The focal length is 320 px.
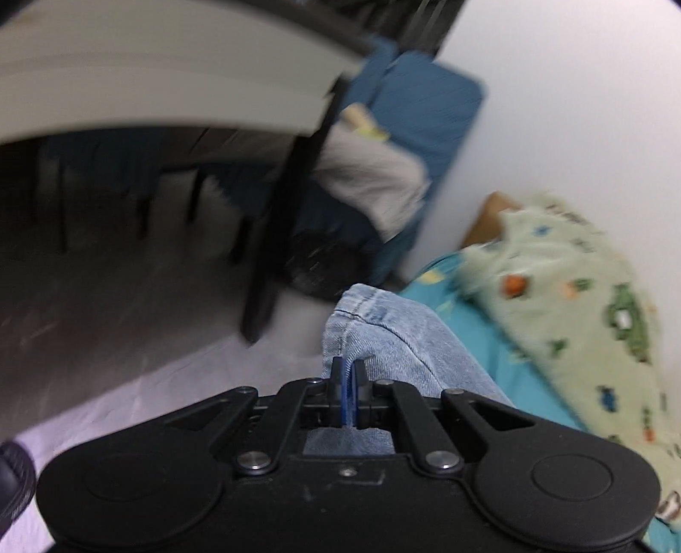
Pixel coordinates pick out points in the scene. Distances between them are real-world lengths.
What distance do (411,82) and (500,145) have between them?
365 mm

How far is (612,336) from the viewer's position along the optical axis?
43.0 cm

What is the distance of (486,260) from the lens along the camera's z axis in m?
0.51

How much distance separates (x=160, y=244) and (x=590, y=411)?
123.4 cm

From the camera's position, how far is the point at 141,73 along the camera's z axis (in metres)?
0.23

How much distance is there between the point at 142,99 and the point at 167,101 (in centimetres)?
3.2

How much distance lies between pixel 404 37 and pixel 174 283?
1.27m

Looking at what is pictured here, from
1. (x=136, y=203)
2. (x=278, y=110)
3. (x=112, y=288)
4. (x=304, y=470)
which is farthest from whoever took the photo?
(x=136, y=203)

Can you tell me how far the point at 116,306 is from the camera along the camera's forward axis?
0.69m

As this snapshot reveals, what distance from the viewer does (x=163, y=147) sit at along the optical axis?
0.83 metres

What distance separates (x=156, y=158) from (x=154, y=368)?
624 millimetres

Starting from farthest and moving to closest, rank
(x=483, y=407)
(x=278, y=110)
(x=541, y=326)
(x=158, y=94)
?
(x=541, y=326), (x=278, y=110), (x=158, y=94), (x=483, y=407)

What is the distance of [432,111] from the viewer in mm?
912

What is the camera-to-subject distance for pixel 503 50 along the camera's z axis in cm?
78.1

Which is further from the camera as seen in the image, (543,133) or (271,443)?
(543,133)

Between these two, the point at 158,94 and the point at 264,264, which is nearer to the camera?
the point at 158,94

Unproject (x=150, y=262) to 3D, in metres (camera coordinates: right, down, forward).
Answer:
(-0.595, -0.050, 0.870)

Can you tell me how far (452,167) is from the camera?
102.2 cm

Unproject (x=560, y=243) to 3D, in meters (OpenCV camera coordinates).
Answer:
(0.478, -0.079, 0.574)

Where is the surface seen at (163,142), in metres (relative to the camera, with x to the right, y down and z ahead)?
(-0.545, -0.418, 0.807)

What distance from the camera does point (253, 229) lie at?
1.11 metres

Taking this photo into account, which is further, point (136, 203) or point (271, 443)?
point (136, 203)

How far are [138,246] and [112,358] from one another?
18.16 inches
